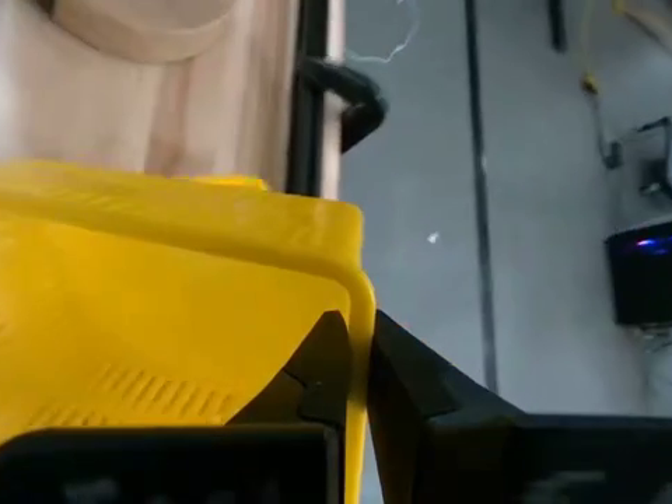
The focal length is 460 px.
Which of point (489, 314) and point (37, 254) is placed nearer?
point (37, 254)

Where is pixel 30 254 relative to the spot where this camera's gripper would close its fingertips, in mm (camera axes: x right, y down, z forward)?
(-120, -18, 55)

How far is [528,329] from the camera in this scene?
1.93m

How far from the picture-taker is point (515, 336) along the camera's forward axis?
1.88 metres

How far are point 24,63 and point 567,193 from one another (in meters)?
2.49

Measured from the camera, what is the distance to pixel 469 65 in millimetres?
2067

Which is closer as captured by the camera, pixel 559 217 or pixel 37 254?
pixel 37 254

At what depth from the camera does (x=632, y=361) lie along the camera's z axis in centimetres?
237.0

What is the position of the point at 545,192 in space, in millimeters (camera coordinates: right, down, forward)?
(986, -281, 2216)

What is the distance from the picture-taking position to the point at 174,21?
0.828 feet

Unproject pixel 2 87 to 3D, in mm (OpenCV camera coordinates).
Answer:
(-166, -82, 216)

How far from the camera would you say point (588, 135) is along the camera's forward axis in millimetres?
2577

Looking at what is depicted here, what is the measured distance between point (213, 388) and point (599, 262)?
2.60 m

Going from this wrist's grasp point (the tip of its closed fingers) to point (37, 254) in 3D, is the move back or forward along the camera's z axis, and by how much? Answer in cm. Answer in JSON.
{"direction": "forward", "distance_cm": 5.7}

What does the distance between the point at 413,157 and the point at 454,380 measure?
172.9 cm

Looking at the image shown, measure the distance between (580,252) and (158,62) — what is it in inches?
94.88

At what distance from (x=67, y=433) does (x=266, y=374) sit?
0.499 ft

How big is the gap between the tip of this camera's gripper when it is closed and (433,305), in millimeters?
1583

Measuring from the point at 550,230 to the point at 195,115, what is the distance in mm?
2188

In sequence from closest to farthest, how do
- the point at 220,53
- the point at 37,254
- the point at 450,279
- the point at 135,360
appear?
the point at 37,254
the point at 135,360
the point at 220,53
the point at 450,279

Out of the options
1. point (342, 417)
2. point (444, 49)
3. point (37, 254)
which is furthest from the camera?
point (444, 49)

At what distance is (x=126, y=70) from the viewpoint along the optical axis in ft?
0.83

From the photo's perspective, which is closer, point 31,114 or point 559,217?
point 31,114

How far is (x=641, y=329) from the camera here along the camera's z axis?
2.40m

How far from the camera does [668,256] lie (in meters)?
2.32

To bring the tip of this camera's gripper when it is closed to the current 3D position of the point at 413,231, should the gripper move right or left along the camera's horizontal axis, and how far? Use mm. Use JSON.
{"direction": "right", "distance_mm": 271}

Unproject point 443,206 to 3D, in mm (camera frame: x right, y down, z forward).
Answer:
(407, -174, 1780)
